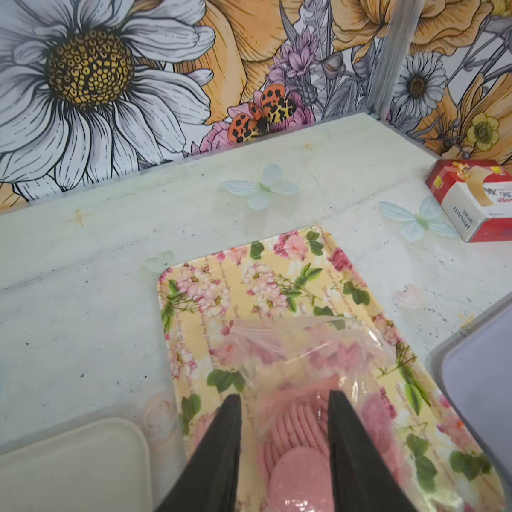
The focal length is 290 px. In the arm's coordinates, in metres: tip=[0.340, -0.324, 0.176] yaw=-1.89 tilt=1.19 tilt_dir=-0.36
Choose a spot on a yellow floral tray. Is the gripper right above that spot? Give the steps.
Yellow floral tray: at (209, 294)
Where the gripper would land: (272, 464)
Offset right in the image ≈ -0.072 m
Offset up in the image ≈ 0.149 m
Image right, in the arm's axes = (cos(yaw), sin(yaw)) = (cos(-1.89), sin(-1.89)) = (-0.314, -0.949)
Image up, in the arm's axes = (-sin(yaw), cos(yaw)) = (0.949, -0.314)
Move = offset right × image right + offset up × image up = -0.072 × (-0.314, -0.949) + 0.149 × (0.949, -0.314) = (0.164, 0.022) m
Target = tip + move = (0.340, -0.324) + (0.164, 0.022) = (0.504, -0.302) m
Distance to move = √(0.164² + 0.022²) = 0.165 m
Lined up (within 0.02 m)? 0.165 ≥ 0.02, so no
